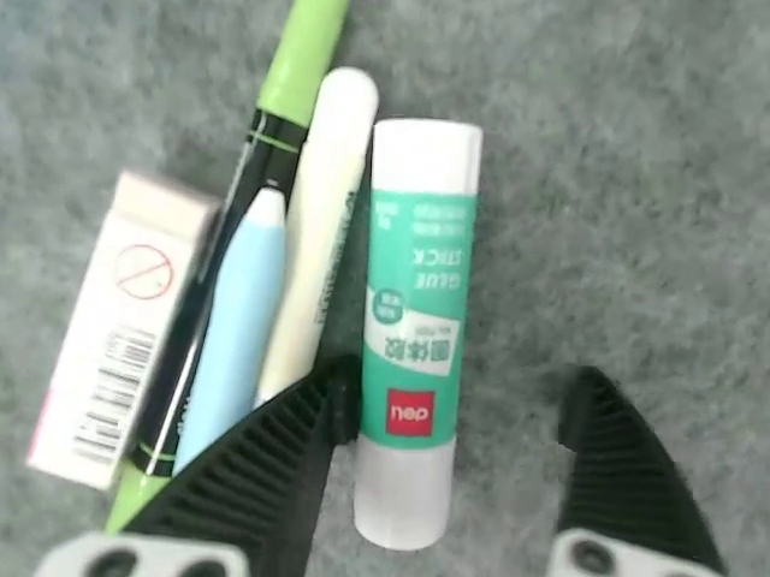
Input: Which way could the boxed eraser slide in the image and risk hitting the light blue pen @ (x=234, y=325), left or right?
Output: right
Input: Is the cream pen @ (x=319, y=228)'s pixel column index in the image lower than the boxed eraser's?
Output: no
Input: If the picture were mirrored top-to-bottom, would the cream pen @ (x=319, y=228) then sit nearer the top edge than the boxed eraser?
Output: no
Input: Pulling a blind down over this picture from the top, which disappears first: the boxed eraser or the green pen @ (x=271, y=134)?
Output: the green pen
